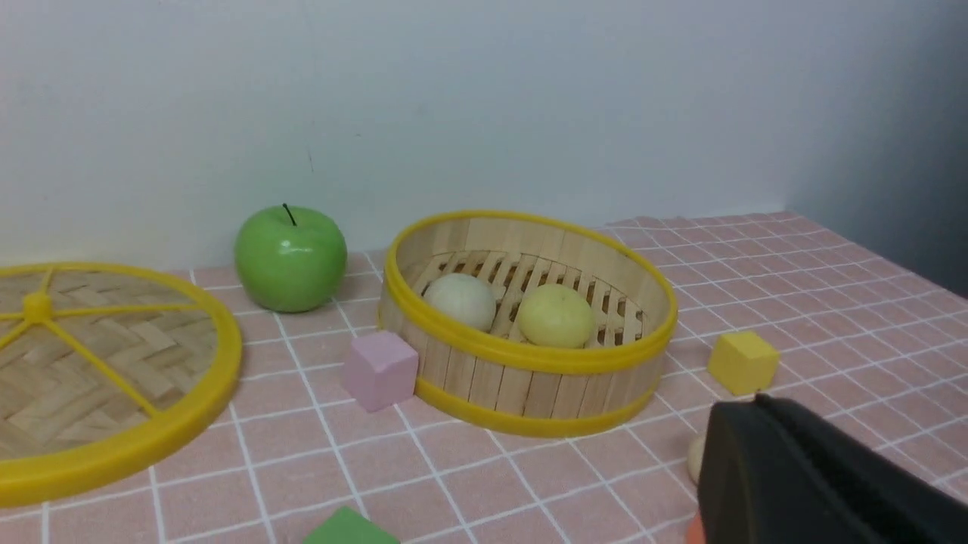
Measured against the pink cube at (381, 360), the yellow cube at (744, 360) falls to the right in the image.
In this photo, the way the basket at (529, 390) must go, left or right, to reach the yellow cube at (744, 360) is right.
